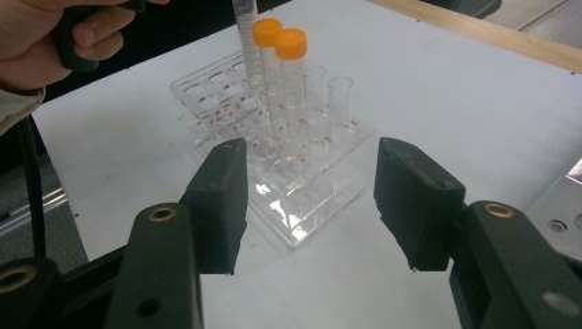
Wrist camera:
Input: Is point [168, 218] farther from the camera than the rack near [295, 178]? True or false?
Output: False
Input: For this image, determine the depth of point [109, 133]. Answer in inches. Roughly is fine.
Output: 13 in
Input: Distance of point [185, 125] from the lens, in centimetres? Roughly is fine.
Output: 33 cm
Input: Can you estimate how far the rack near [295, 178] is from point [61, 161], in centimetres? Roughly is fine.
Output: 27 cm
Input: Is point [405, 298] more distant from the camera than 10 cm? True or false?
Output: True
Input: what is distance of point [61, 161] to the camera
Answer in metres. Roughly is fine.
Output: 0.30 m
